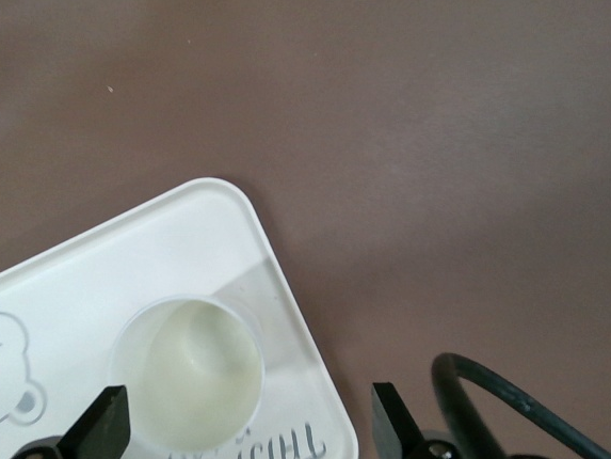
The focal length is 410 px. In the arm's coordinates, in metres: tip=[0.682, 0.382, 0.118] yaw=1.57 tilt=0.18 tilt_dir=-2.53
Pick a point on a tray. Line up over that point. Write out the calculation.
Tray: at (92, 290)
Spot straight below the gripper: (276, 334)
Error right in the picture ≈ -0.130 m
Error up in the picture ≈ 0.030 m
Picture right, in the arm's axes = (cos(yaw), sin(yaw)) = (cos(1.57), sin(1.57)) = (0.001, 1.000)
Picture up, in the arm's axes = (-sin(yaw), cos(yaw)) = (-1.000, 0.001)
Move = error right * picture right + error up * picture up = -0.130 * (0.001, 1.000) + 0.030 * (-1.000, 0.001) = (-0.030, -0.130) m
New position = tip + move = (0.682, 0.382) + (-0.030, -0.130) = (0.652, 0.252) m
Distance to move = sqrt((-0.030)^2 + (-0.130)^2) = 0.133 m
Lined up before the move (within 0.02 m)? 0.133 >= 0.02, so no
